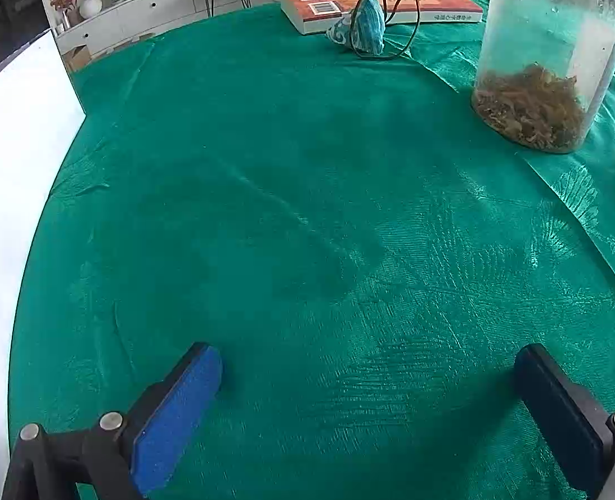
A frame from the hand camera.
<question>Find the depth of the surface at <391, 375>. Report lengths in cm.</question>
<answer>10.5 centimetres</answer>
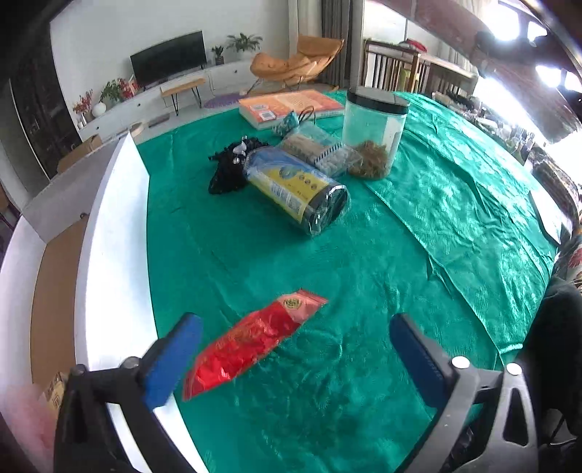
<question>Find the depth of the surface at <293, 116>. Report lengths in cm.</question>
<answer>34.9 centimetres</answer>
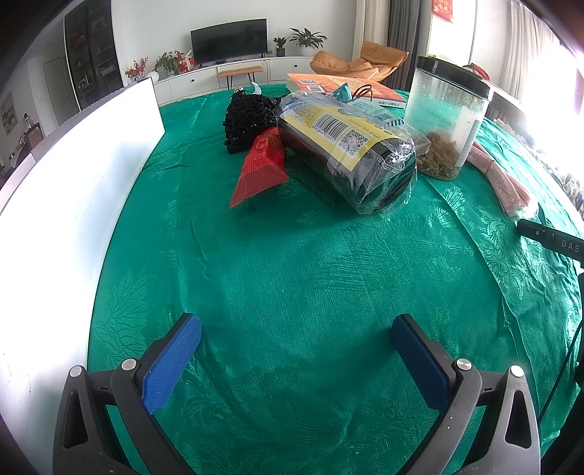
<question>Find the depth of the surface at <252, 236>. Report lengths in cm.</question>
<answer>14.5 centimetres</answer>
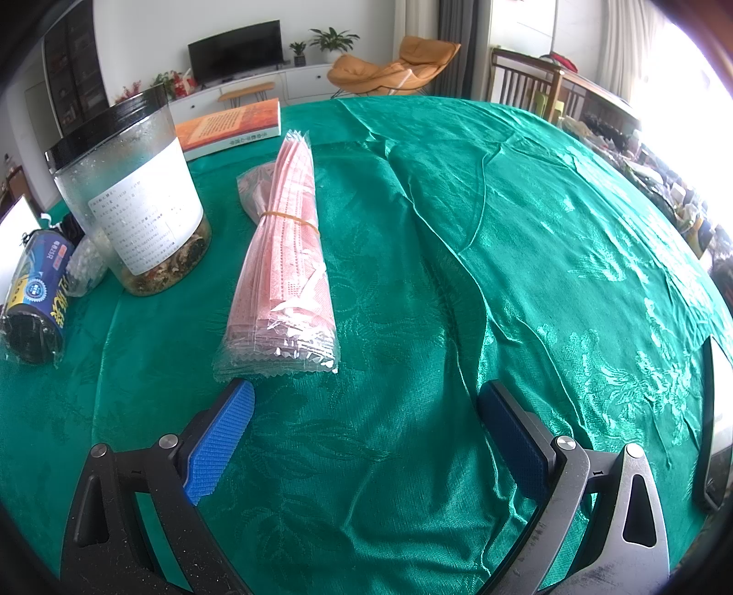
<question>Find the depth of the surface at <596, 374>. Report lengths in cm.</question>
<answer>11.0 centimetres</answer>
